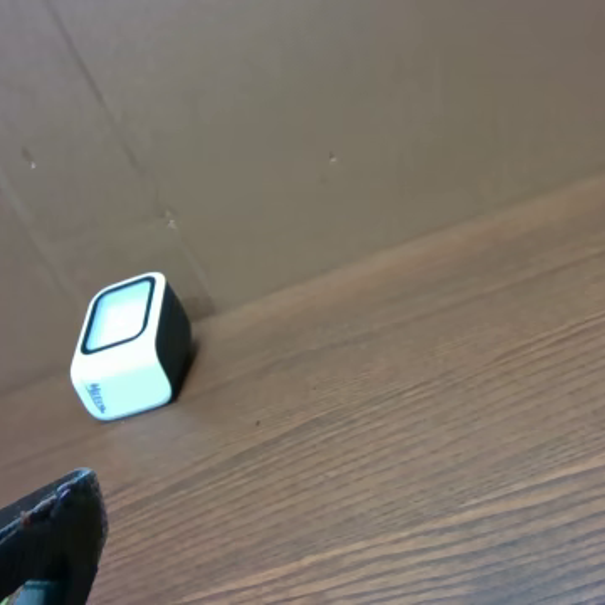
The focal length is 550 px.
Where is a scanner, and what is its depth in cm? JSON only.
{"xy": [130, 350], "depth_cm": 49.3}
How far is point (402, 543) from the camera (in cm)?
29.7
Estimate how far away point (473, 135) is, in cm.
59.4
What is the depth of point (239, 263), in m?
0.635
